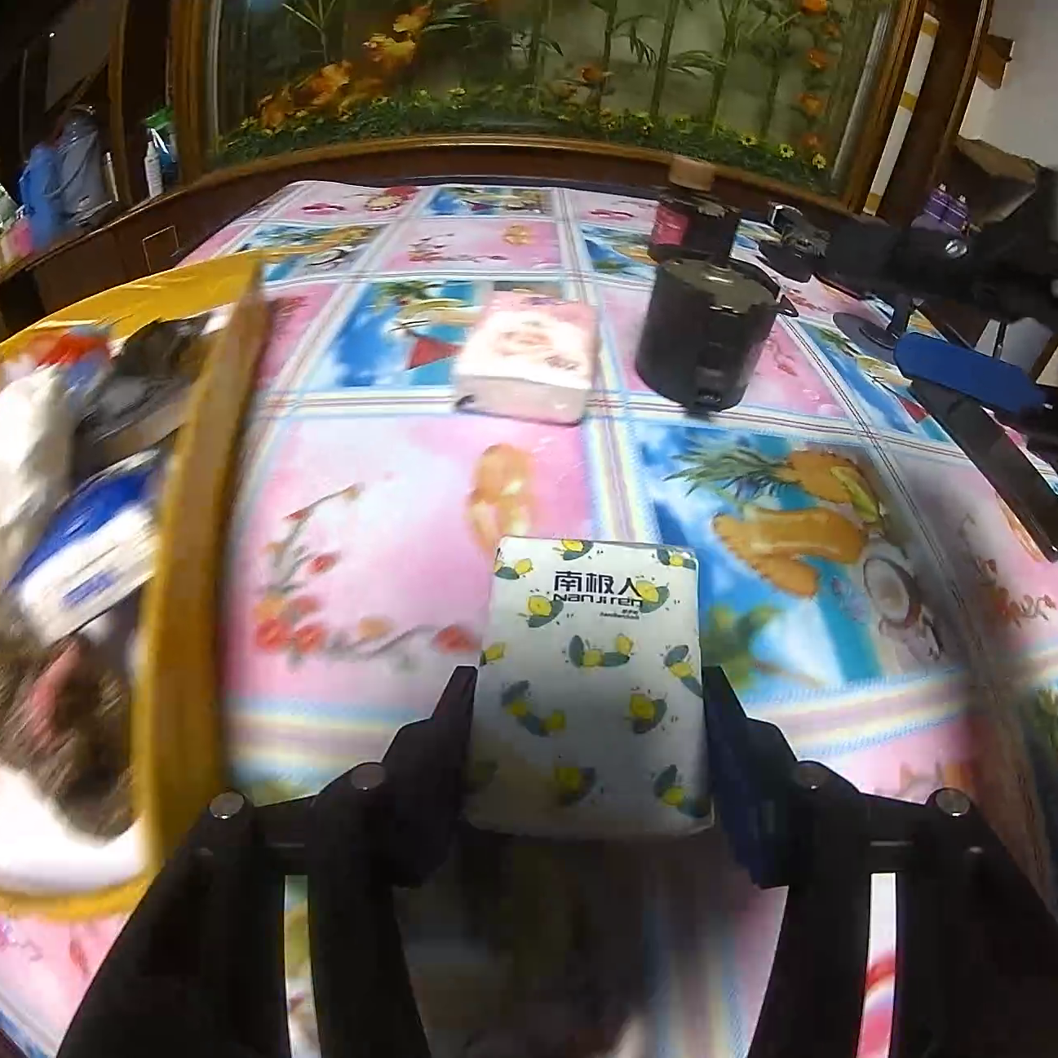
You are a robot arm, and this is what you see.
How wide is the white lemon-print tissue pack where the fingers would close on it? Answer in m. Roughly 0.05 m.
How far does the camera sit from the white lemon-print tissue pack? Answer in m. It's about 0.11 m away.
